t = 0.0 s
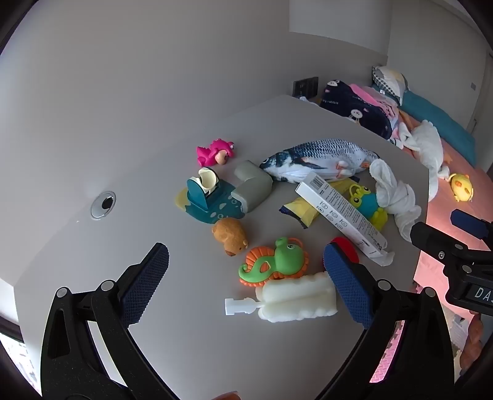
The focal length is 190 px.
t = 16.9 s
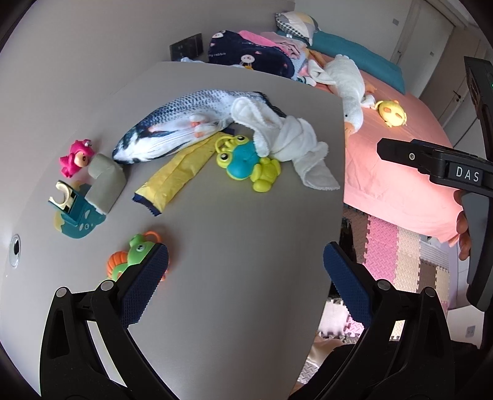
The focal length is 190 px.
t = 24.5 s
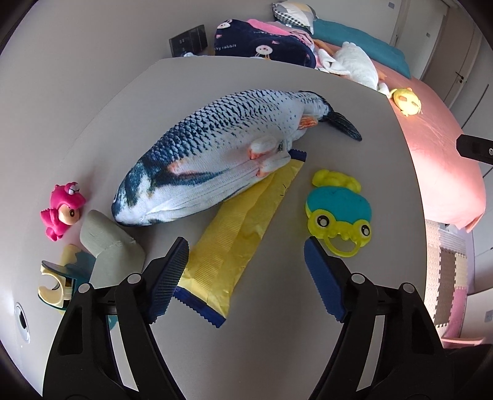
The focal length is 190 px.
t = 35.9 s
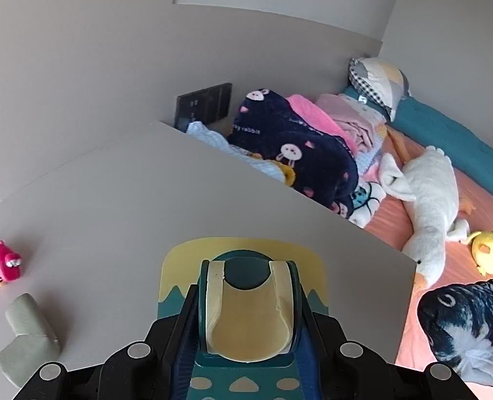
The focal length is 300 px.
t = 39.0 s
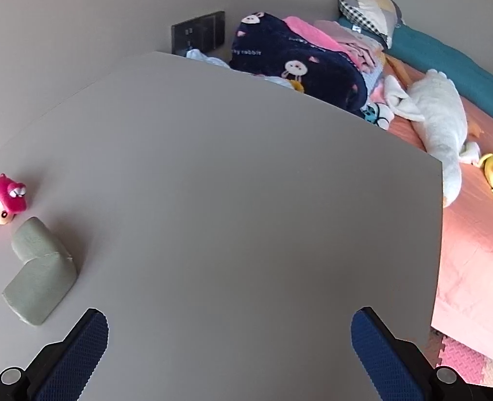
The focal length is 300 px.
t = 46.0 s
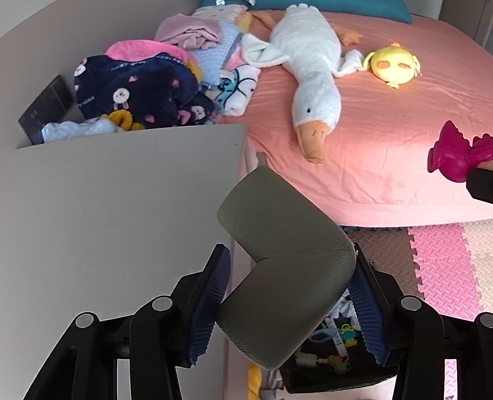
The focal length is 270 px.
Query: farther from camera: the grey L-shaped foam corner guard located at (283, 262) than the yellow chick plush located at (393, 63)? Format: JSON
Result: {"value": false}
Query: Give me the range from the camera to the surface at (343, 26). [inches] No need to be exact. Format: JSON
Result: {"value_in": 48}
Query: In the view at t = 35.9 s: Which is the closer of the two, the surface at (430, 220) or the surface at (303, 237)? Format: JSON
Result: {"value": "surface at (303, 237)"}
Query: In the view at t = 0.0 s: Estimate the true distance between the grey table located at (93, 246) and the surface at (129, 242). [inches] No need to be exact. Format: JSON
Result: {"value_in": 3}
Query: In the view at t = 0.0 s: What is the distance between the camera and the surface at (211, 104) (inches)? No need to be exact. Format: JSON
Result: {"value_in": 15}
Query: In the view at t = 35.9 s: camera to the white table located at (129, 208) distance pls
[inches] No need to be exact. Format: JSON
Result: {"value_in": 13}
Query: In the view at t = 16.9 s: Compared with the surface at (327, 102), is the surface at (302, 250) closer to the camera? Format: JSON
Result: {"value": true}
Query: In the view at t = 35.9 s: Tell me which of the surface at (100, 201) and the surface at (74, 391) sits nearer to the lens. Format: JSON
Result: {"value": "surface at (74, 391)"}
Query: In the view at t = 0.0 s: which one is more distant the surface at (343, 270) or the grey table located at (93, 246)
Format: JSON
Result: {"value": "grey table located at (93, 246)"}
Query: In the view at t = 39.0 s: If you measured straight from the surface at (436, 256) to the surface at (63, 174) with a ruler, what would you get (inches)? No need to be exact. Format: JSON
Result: {"value_in": 15}
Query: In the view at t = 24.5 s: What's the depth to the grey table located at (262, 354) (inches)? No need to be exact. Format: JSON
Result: {"value_in": 4}
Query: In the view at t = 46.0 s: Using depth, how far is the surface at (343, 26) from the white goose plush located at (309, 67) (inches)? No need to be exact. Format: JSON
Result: {"value_in": 30}
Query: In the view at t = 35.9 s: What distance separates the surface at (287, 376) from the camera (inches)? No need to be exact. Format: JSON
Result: {"value_in": 4}
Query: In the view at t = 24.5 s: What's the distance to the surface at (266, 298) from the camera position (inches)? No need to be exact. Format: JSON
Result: {"value_in": 5}
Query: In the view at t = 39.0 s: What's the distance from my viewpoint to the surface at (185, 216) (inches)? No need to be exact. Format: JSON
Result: {"value_in": 10}
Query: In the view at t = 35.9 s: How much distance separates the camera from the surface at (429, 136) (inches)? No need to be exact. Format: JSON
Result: {"value_in": 62}
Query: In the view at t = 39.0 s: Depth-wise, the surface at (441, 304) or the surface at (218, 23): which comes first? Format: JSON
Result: {"value": "surface at (218, 23)"}
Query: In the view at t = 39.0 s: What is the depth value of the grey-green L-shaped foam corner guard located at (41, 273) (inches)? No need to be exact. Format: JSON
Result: {"value_in": 6}
